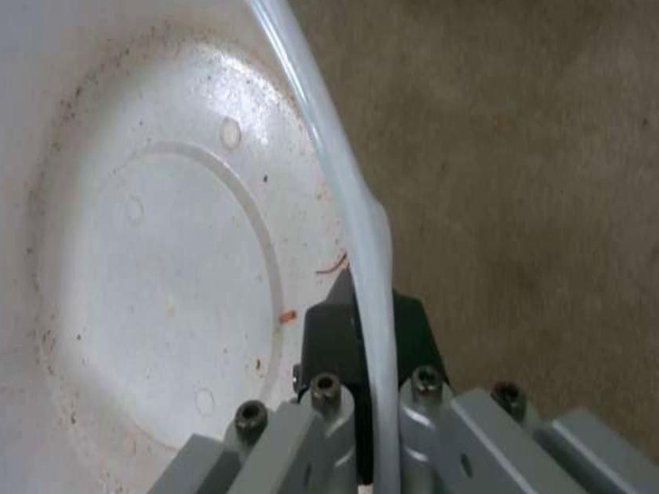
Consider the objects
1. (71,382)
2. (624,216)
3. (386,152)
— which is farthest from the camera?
(386,152)

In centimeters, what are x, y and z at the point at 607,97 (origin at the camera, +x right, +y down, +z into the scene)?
(42.0, -17.0, 59.3)

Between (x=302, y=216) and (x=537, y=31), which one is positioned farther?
(x=537, y=31)

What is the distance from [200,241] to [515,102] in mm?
617

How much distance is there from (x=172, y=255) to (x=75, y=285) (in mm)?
63

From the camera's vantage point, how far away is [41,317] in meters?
0.206

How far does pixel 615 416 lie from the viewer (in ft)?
2.192

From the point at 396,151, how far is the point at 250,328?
61.0 centimetres

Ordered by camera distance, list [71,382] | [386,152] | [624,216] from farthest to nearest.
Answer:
[386,152] > [624,216] > [71,382]

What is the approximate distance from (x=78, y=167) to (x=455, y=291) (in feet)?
2.195

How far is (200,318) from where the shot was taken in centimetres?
19.1

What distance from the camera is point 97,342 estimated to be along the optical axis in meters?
0.208

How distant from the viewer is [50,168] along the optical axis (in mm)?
197

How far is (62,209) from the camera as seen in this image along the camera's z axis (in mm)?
202

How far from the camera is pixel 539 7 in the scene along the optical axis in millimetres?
612

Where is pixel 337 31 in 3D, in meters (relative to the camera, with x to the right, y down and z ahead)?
(0.014, -0.311, 0.754)

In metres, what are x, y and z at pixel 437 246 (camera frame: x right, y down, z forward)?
(0.206, 0.000, 0.745)

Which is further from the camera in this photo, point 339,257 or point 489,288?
point 489,288

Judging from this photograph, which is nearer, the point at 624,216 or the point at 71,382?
the point at 71,382

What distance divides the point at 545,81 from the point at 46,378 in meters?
0.699

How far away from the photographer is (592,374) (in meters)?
0.667

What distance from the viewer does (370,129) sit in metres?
0.760
